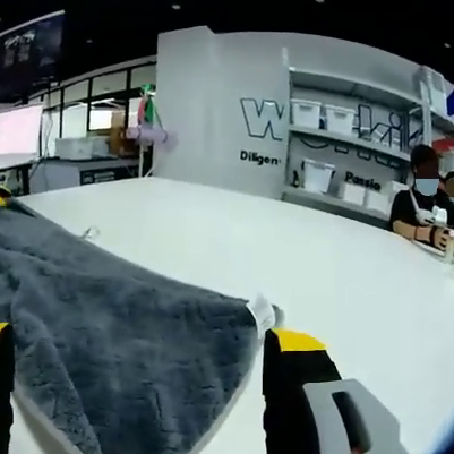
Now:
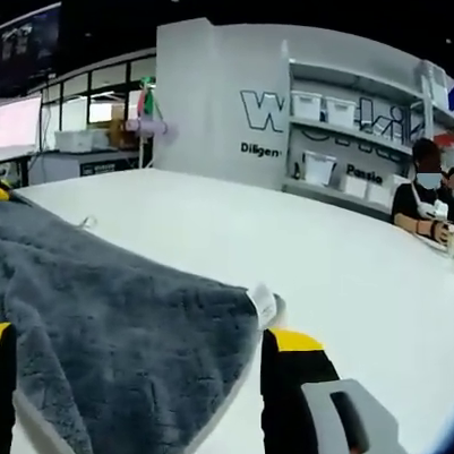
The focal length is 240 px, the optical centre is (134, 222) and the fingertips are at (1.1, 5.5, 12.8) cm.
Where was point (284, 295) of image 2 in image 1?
[282, 306]
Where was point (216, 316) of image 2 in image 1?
[217, 327]
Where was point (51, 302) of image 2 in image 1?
[57, 313]
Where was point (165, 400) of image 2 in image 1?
[169, 407]
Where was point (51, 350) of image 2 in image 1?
[59, 361]
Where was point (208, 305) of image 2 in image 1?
[210, 316]
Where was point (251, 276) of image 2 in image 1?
[250, 285]
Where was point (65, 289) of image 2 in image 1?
[70, 300]
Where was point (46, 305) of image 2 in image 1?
[52, 316]
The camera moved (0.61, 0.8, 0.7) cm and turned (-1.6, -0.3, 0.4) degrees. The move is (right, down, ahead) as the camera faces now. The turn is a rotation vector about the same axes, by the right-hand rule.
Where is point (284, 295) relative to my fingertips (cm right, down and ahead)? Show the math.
Match in image 1: (282, 306)
Lens distortion: too large to triangulate
Depth by eye ≈ 26.6 cm
Right of the camera ≈ 20.0 cm
Down from the camera ≈ 9.9 cm
Offset = (right, down, depth) - fingertips = (20.0, 9.9, 26.6) - (1.1, 5.5, 12.8) = (18.9, 4.4, 13.8) cm
Between the fingers? no
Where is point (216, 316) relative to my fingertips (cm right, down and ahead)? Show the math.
Match in image 1: (217, 327)
Lens distortion: too large to triangulate
Depth by eye ≈ 21.3 cm
Right of the camera ≈ 8.0 cm
Down from the camera ≈ 9.2 cm
Offset = (right, down, depth) - fingertips = (8.0, 9.2, 21.3) - (1.1, 5.5, 12.8) = (6.9, 3.7, 8.5) cm
Between the fingers? no
